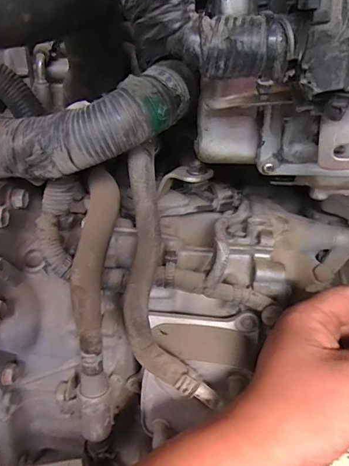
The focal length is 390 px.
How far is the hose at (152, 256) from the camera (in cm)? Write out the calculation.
Edge pixels: (141, 144), (210, 408)
Physical size ≈ 21.0 cm
Size in pixels = sqrt((210 - 141)^2 + (408 - 144)^2) = 273 px
Distance from the camera = focal length * physical size / size in pixels = 390 * 21.0 / 273 = 30.0 cm
